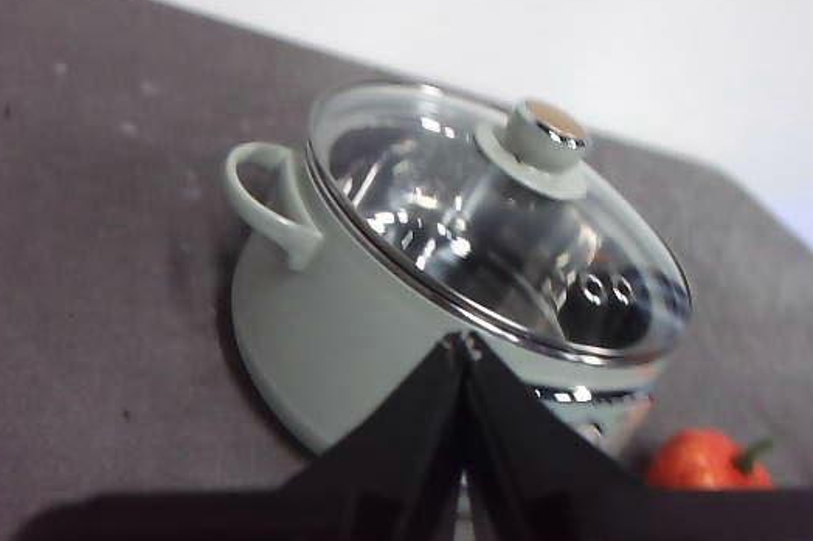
quick check: the pumpkin located at (706, 458) left or right of the tool tip
right

With 14 cm more along my pointing direction, would I still be short of the pumpkin located at (706, 458)?
yes

What's the image-vertical offset of the pumpkin located at (706, 458) from the gripper's line in the wrist camera in centimeters? A rough figure will do.
down 23

